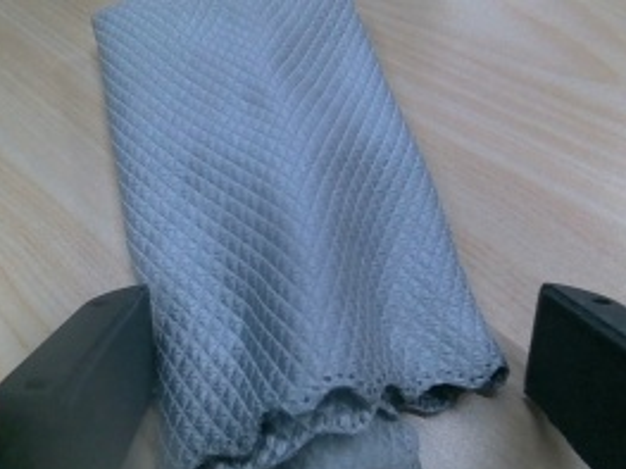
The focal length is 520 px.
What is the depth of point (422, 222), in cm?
11.0
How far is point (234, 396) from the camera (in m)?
0.09
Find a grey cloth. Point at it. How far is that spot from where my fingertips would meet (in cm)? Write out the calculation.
Where the fingertips would meet: pixel (335, 315), depth ≈ 11.2 cm
Grey cloth: pixel (322, 332), depth ≈ 8.4 cm
Ahead = object depth - fingertip depth = 8.4 - 11.2 = -2.8 cm
Right of the fingertips ≈ -0.4 cm
Down from the fingertips ≈ 0.1 cm
Distance = √(ahead² + right² + down²) = √((-2.8)² + (-0.4)² + 0.1²) = 2.8 cm
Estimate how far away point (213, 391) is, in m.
0.09
